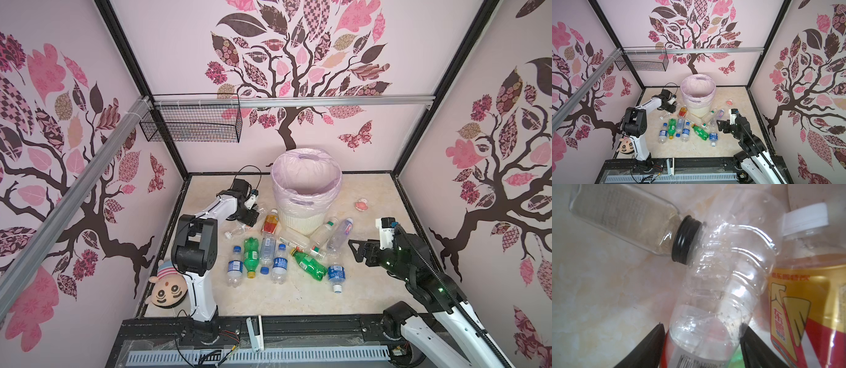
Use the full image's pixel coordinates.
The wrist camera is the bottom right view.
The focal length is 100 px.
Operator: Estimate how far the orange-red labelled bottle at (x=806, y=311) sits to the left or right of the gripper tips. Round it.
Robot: 8 cm right.
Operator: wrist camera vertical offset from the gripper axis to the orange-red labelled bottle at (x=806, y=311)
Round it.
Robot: 3 cm up.
